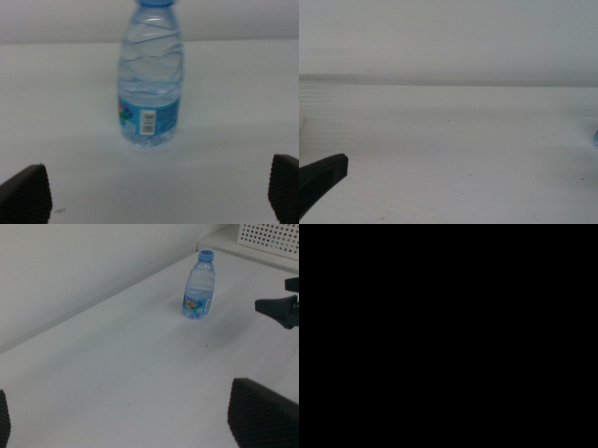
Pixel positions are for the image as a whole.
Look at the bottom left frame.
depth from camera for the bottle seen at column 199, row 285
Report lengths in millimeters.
approximately 648 millimeters
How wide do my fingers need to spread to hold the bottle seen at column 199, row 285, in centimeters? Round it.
approximately 6 centimeters
